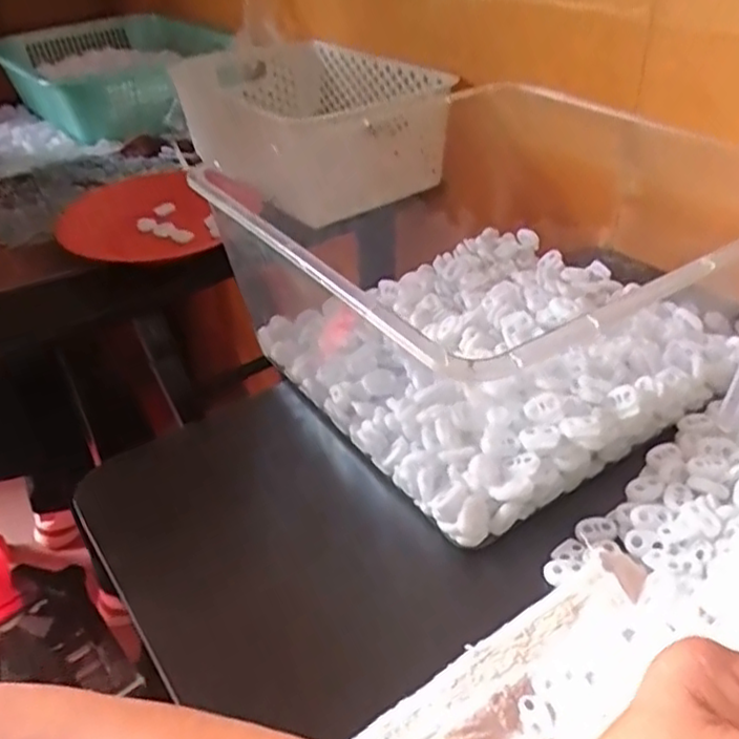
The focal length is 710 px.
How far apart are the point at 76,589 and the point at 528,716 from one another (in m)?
0.716

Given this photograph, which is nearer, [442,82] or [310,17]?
[442,82]

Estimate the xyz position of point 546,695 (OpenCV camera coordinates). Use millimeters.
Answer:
(76, 140, 304)

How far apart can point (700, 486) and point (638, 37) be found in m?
0.372

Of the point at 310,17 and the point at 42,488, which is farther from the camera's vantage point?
the point at 42,488

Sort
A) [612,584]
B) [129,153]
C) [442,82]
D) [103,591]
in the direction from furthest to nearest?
[103,591], [129,153], [442,82], [612,584]

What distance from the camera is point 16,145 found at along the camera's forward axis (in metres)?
0.971

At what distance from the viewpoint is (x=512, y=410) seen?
0.412m

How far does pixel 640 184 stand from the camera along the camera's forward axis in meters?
0.666

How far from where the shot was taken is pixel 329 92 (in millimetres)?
968

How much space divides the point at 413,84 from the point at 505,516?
57.5cm

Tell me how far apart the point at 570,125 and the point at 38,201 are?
59.5 centimetres

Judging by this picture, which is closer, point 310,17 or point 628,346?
point 628,346

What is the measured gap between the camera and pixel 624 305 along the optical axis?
316 mm

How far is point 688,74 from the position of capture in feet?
1.961

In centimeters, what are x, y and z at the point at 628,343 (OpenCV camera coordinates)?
(16.7, -1.7, 45.7)

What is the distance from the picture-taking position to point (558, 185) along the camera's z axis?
640mm

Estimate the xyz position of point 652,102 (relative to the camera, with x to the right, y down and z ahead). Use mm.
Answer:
(240, -226, 601)

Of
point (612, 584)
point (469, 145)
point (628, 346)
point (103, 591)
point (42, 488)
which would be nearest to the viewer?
point (612, 584)

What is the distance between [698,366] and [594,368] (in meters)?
0.072

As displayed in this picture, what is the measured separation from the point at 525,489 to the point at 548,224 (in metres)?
0.385

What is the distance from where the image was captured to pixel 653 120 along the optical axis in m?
0.615

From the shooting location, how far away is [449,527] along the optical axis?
0.383m
